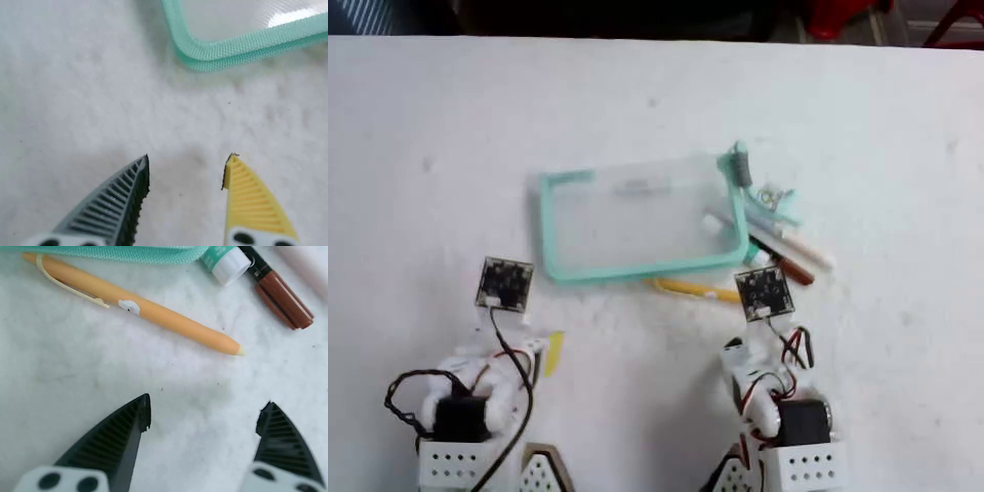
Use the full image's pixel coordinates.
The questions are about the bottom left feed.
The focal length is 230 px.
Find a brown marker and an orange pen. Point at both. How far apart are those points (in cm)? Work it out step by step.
Brown marker: at (282, 296), depth ≈ 14.0 cm
Orange pen: at (138, 311), depth ≈ 13.8 cm
Difference in the image plane ≈ 8.7 cm
Depth difference = 14.0 − 13.8 = 0.2 cm
Distance = √(difference in the image plane² + depth difference²) = √(8.7² + 0.2²) = 8.7 cm
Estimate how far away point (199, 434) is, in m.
0.137
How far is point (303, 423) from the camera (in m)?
0.141
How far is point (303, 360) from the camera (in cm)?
14.4
